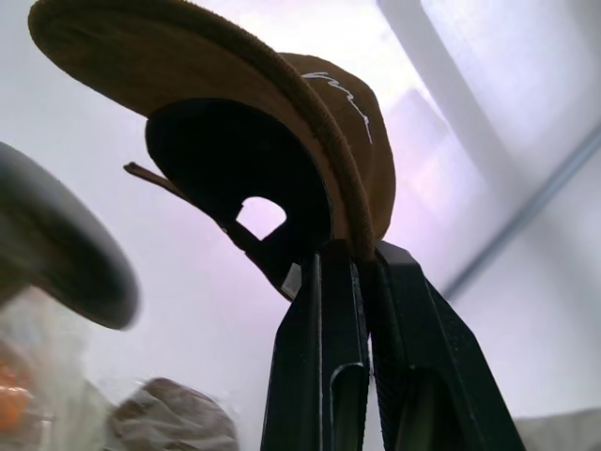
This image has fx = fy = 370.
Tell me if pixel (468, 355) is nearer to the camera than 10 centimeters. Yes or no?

Yes.

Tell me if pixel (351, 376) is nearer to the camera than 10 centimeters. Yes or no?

Yes.

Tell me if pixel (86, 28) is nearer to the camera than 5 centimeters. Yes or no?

No.

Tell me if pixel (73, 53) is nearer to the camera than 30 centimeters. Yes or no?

Yes.

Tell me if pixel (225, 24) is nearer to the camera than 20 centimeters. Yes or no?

Yes.

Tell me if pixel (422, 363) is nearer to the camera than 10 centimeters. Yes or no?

Yes.

